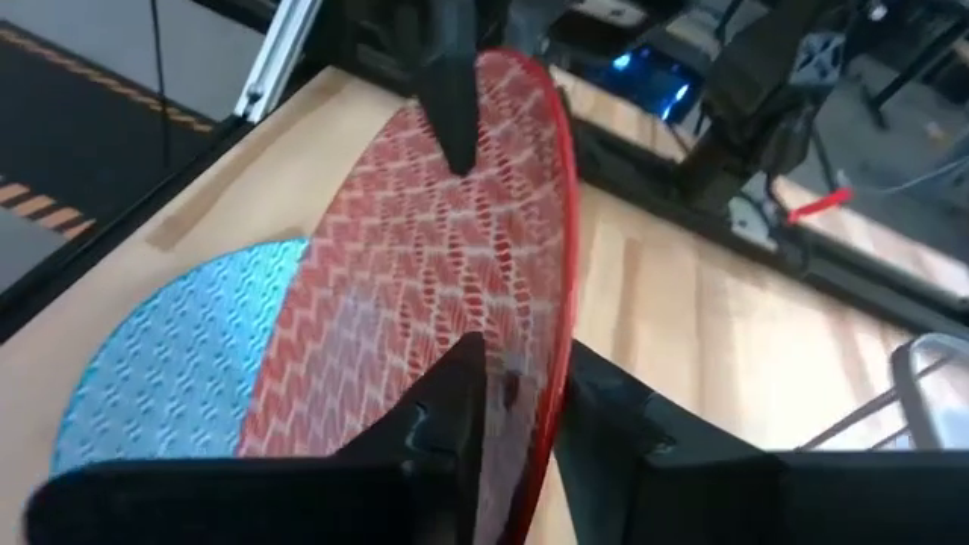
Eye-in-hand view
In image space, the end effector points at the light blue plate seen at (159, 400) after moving down.
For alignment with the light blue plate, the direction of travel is left.
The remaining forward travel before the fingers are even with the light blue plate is three inches.
